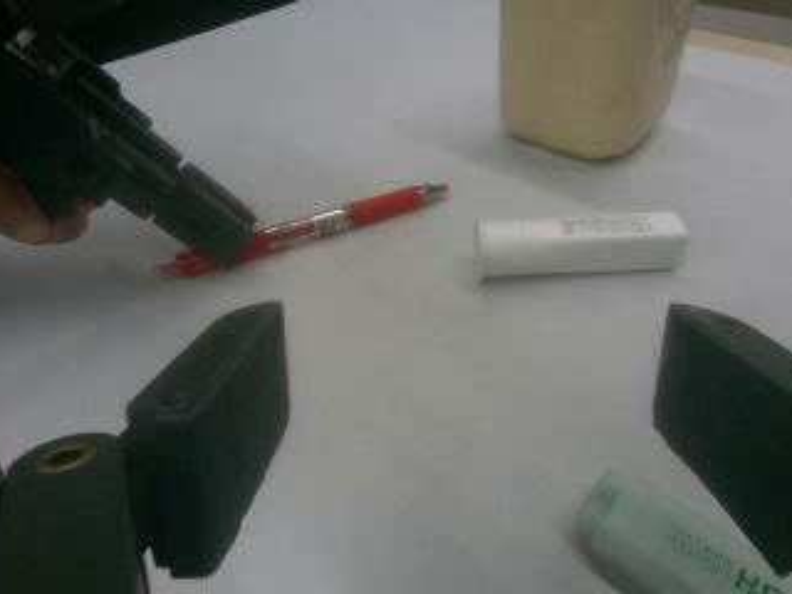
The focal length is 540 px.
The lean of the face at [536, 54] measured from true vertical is 3°.
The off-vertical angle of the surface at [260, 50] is 90°.
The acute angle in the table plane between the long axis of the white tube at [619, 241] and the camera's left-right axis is 2°.
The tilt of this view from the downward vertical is 46°.
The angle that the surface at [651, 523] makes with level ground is 2°.
